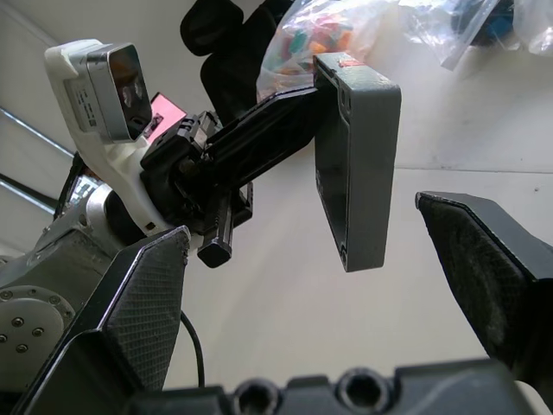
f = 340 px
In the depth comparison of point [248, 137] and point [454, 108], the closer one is point [248, 137].
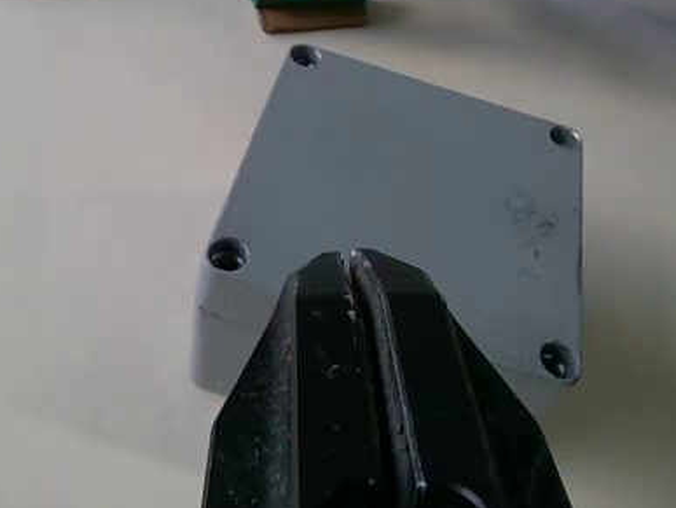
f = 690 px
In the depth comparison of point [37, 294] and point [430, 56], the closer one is point [37, 294].
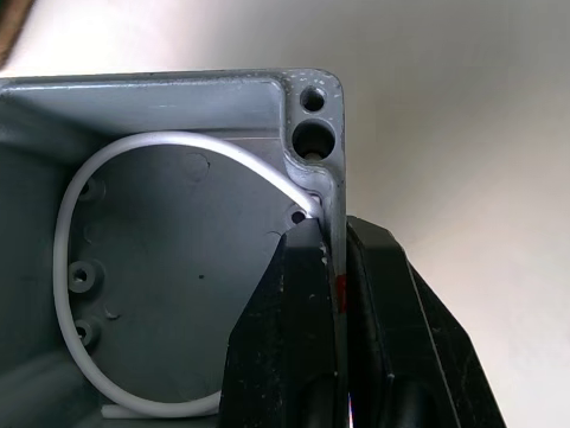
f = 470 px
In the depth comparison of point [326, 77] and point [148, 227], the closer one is point [326, 77].
